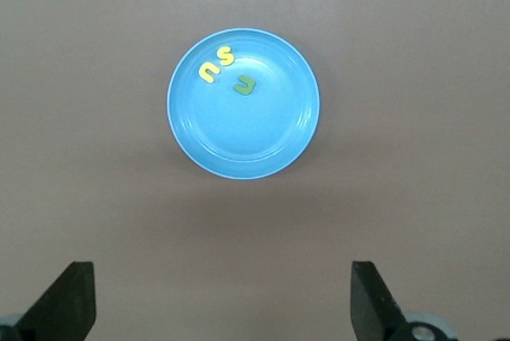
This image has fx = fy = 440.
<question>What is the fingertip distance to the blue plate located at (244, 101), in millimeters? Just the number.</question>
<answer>423</answer>
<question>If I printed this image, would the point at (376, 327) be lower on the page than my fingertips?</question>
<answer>yes</answer>
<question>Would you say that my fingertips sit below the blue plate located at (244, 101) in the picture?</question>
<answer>yes</answer>
